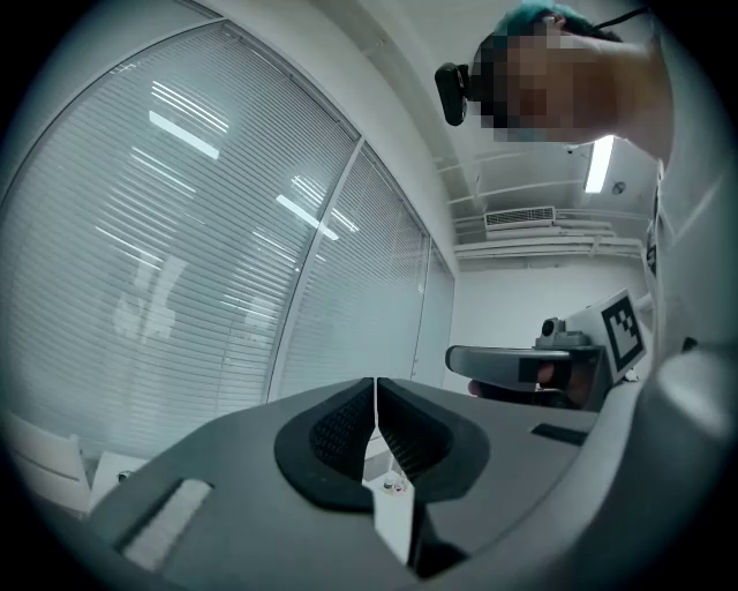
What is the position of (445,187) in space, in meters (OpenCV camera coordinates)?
(1.096, -1.556, 2.170)

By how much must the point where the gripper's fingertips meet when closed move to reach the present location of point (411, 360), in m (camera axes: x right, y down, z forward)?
(0.316, 0.465, 1.192)

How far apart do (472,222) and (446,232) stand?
653 millimetres

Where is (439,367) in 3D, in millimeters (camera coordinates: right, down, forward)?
(833, 866, 1902)

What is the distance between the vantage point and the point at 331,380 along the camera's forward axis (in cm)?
73.1

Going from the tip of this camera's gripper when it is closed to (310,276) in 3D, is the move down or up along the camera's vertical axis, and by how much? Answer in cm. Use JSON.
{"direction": "up", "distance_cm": 12.7}

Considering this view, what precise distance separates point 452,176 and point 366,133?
1692 mm

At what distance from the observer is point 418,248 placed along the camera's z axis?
4.739 ft

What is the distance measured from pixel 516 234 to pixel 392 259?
1911mm

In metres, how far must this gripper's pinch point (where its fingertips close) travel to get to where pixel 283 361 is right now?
0.54

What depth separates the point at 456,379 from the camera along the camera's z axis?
6.683ft

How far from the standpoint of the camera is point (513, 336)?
1885 mm

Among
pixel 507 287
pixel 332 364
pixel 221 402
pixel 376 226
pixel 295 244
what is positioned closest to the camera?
pixel 221 402

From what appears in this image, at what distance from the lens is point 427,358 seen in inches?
61.60

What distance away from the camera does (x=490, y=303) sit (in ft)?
7.21

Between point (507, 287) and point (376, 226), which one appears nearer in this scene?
point (376, 226)

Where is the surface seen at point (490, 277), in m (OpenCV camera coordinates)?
(1.837, -0.265, 2.335)

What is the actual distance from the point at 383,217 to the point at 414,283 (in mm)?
571

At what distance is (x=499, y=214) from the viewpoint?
5.732 ft

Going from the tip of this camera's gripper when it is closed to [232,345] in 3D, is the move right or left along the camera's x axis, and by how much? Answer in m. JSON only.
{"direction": "left", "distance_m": 0.428}

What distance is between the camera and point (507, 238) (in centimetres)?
188.6

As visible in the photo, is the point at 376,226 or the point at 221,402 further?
the point at 376,226

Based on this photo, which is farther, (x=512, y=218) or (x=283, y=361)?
(x=512, y=218)

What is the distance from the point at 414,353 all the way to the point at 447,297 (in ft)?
3.63

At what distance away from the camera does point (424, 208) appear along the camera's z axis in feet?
5.09

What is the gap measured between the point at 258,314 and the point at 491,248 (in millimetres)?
2708

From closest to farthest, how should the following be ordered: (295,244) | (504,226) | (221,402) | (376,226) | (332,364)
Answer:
1. (221,402)
2. (295,244)
3. (332,364)
4. (376,226)
5. (504,226)
